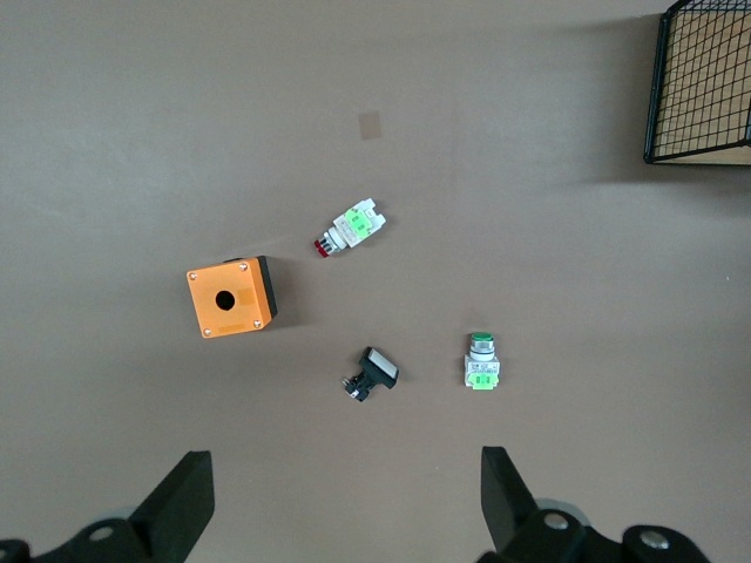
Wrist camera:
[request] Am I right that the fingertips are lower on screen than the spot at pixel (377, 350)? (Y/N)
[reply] Y.
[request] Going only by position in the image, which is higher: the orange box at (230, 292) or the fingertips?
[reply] The orange box at (230, 292).
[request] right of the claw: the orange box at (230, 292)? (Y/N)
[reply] N.
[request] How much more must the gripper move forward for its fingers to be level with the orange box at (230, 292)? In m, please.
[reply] 0.329 m.
